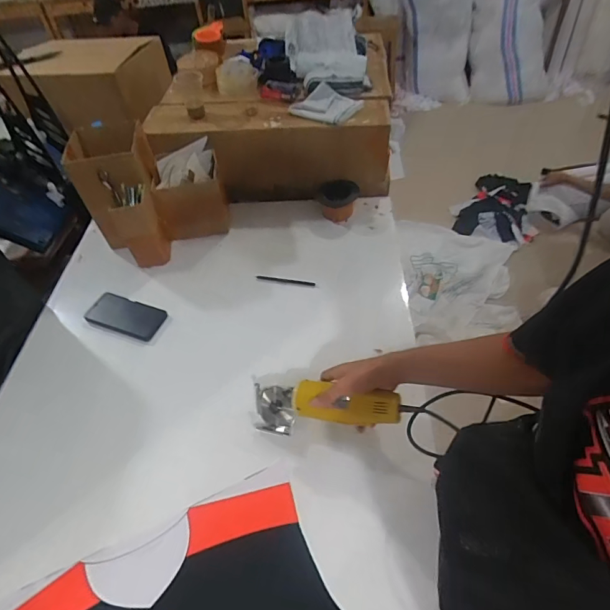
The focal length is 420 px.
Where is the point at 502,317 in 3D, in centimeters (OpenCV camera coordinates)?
(84.8, 5.2, 180.0)

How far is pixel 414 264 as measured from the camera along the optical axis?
199.9 cm

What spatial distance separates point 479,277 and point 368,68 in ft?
3.69

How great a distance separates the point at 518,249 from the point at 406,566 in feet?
5.89

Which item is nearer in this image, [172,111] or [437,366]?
[437,366]

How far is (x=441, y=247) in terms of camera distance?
6.690 ft

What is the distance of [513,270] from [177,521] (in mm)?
1821

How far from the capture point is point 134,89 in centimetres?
131.7

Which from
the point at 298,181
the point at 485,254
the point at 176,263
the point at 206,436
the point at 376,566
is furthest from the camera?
the point at 485,254

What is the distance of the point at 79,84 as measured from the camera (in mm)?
1267

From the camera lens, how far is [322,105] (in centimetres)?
104.7

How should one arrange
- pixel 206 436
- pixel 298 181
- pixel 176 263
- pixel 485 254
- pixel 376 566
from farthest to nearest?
pixel 485 254 → pixel 298 181 → pixel 176 263 → pixel 206 436 → pixel 376 566

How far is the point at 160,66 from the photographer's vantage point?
143.9cm

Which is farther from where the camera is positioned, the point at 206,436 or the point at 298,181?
the point at 298,181

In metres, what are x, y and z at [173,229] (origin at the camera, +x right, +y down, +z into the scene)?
(-0.314, -0.181, 1.003)

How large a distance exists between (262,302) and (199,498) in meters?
0.41

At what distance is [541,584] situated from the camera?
10.71 inches

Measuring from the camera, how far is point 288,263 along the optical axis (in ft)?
3.17

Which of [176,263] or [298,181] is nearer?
[176,263]

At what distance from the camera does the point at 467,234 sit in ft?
6.94

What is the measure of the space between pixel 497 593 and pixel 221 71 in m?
1.23

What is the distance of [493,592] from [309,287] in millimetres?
688

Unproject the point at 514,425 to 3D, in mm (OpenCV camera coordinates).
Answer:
(201, 116, 402)
